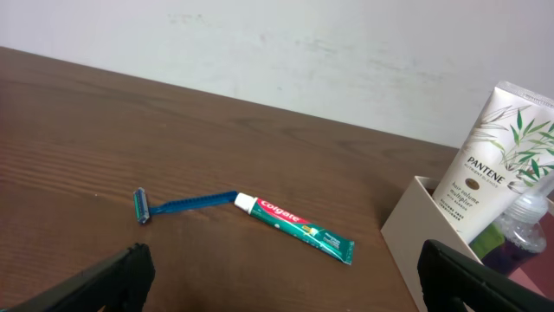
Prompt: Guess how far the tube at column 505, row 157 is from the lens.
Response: 23.3cm.

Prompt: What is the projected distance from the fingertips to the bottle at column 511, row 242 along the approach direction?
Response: 12.4cm.

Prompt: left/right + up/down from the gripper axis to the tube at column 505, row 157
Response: Right: 18.9cm, down: 3.1cm.

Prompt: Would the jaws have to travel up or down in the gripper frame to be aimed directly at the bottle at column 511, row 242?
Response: Down.

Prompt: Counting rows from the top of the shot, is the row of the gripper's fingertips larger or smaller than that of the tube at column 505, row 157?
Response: Larger.

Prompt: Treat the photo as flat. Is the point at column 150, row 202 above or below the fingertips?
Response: Above.

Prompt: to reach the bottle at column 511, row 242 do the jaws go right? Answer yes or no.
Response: Yes.

